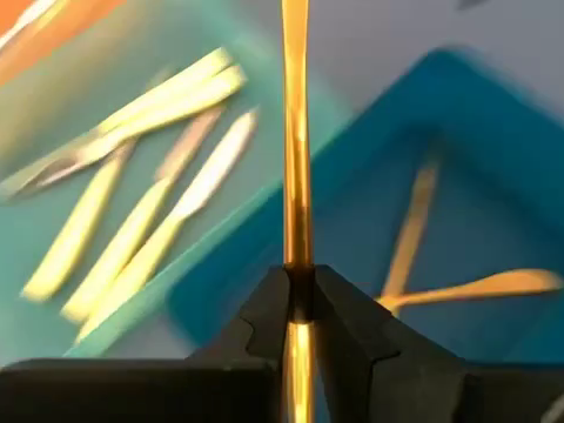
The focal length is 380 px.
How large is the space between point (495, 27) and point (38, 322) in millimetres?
447

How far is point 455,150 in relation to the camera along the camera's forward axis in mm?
303

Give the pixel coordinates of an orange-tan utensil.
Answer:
(294, 141)

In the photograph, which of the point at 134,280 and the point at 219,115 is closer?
the point at 134,280

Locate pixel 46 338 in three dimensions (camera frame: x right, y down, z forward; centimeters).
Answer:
(-16.9, 9.1, 26.0)

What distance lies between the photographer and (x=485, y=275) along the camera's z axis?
0.895 ft

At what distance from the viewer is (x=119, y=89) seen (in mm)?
325

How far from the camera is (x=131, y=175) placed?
0.30 m

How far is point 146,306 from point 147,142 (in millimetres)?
133

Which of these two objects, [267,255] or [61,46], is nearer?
[267,255]

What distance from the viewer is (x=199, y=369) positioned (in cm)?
3.5

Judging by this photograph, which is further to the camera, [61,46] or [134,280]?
[61,46]

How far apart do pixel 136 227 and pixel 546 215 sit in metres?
0.30

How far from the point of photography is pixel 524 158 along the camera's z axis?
270 millimetres

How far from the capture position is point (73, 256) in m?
0.28

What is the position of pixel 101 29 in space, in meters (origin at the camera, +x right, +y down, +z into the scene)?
(-0.170, -0.170, 0.347)

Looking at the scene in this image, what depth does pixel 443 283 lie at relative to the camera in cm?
27.1

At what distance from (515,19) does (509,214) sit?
18.9cm
